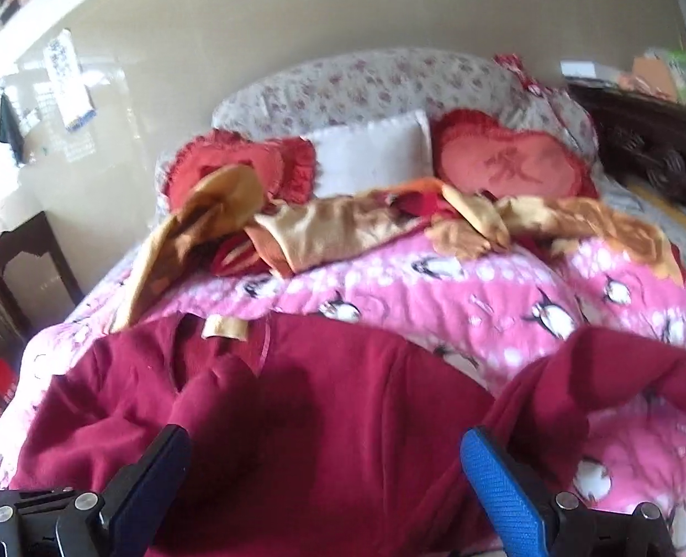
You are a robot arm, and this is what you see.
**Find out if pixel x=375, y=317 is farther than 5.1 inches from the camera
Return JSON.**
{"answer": true}

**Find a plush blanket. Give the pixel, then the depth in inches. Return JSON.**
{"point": [511, 294], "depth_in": 10.9}

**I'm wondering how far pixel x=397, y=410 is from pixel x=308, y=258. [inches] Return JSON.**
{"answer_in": 8.3}

